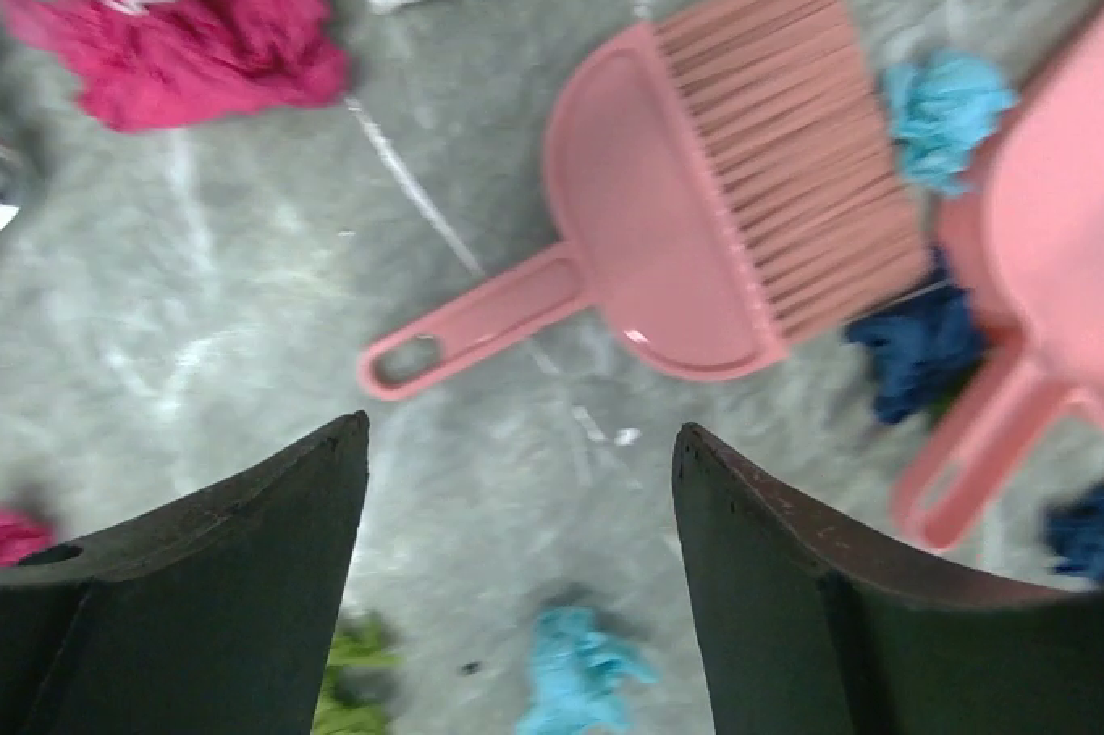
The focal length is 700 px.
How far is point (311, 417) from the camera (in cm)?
23.3
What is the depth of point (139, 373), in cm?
22.2
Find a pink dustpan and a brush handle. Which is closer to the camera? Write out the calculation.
Pink dustpan: pixel (1099, 265), depth ≈ 26.3 cm
Brush handle: pixel (532, 294), depth ≈ 23.3 cm
Depths: 23.3 < 26.3
Closer: brush handle
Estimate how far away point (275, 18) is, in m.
0.18
